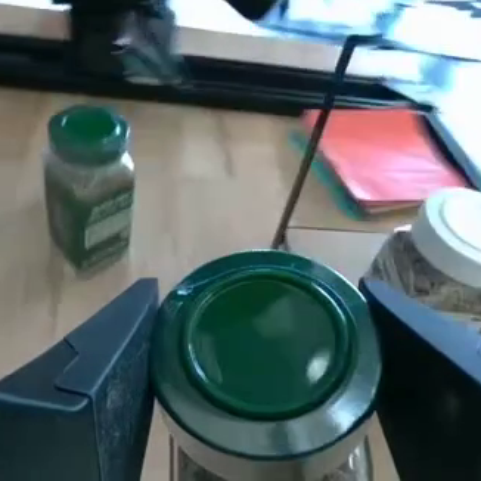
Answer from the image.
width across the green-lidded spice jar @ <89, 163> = 2.1 inches
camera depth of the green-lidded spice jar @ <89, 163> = 10.4 inches
